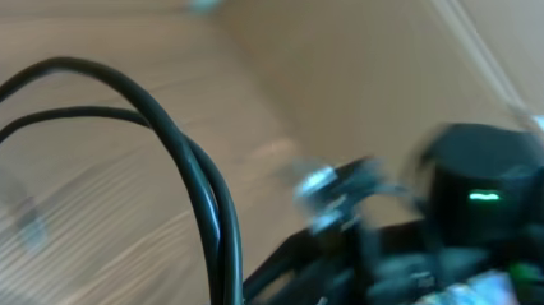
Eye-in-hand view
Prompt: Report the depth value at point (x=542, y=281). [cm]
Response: 28.5 centimetres from the camera.

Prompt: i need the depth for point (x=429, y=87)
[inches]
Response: It's 37.3 inches away.

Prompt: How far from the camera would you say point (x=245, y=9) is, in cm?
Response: I'd estimate 106.2 centimetres.

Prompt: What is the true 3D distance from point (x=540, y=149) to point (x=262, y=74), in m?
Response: About 0.859 metres apart.

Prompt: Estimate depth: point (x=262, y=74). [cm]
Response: Its depth is about 108.3 centimetres.

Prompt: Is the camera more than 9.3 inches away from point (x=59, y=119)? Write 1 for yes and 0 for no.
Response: 1

